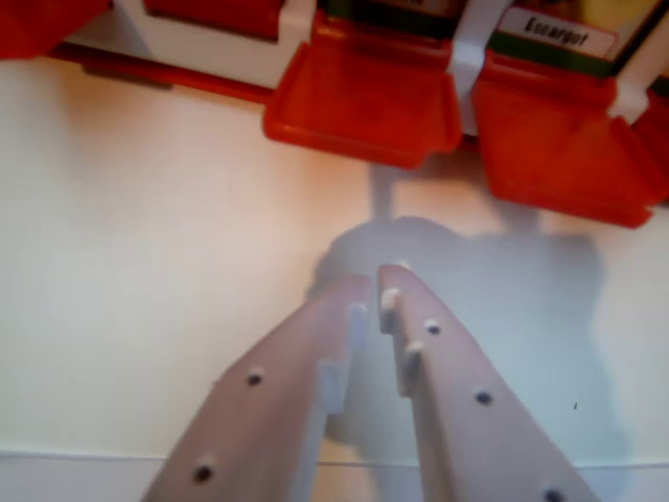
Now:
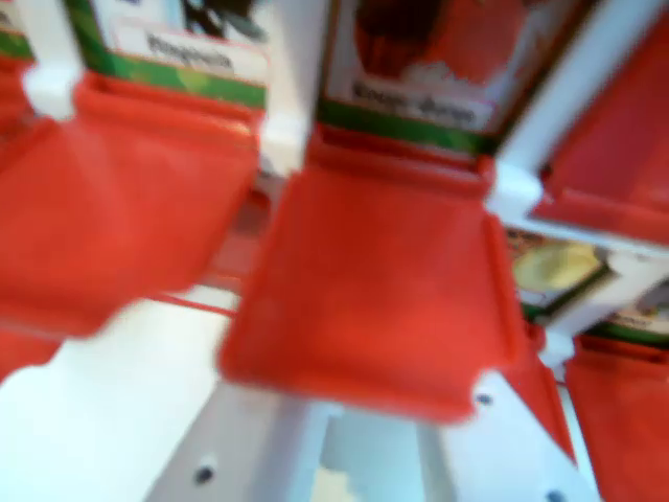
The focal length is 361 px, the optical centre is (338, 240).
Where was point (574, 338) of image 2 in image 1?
[646, 101]
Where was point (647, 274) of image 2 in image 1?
out of view
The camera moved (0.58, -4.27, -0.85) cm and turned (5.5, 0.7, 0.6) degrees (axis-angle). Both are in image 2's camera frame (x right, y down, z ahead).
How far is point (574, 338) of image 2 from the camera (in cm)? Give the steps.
Same point in image 1: (646, 101)
Lens distortion: small
Without the rotation = (646, 101) rotated by (-5.5, -0.7, -0.6) degrees = (628, 138)
Parallax in y = 138 - 338 = -200 px
Pixels from centre = 138 - 240 = -102 px
Depth = (focal length * move down - pixels from centre * move ahead) / parallax = (361 * (-4.27) - (-102) * (-0.85)) / (-200) = (-1541.47 - 86.7) / (-200) = -1628.17 / (-200) = 8.1 cm
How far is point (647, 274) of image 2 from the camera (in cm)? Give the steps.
Same point in image 1: out of view, so can't triangulate
Estimated depth: about 6.1 cm
